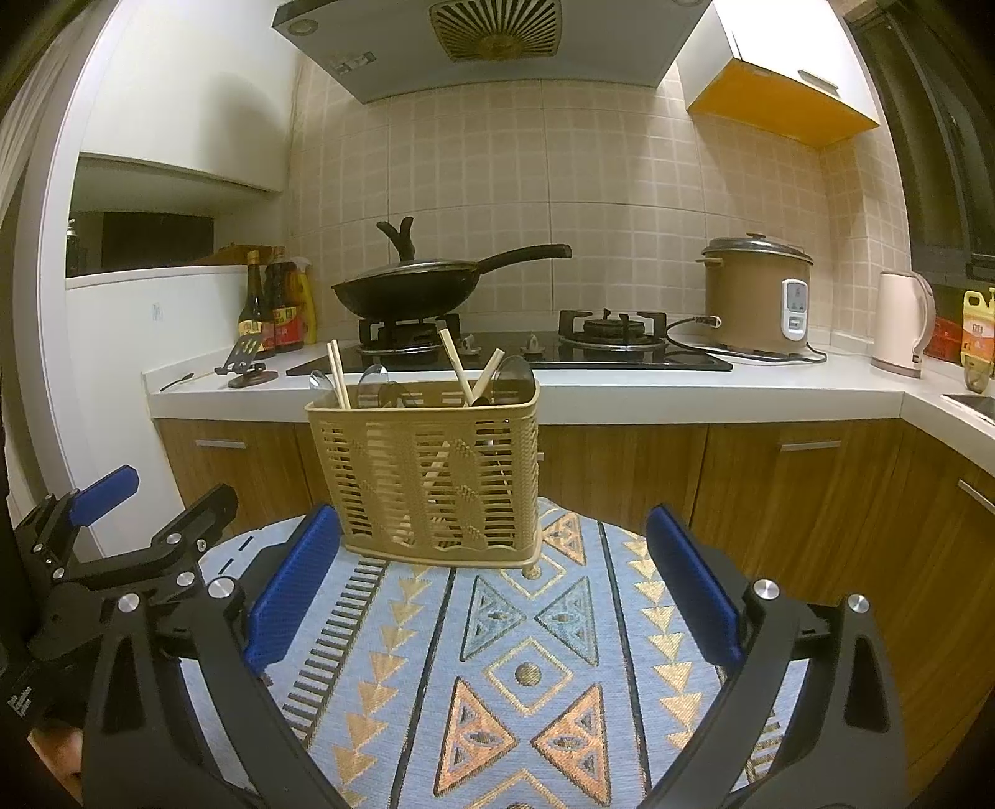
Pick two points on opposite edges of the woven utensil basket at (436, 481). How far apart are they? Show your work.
Real size ≈ 16.2 cm
Edge pixels: (422, 382), (424, 562)
Size in pixels = √((424 - 422)² + (562 - 382)²) = 180 px
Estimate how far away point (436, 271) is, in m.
0.642
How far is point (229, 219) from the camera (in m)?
0.980
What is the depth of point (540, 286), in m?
0.996
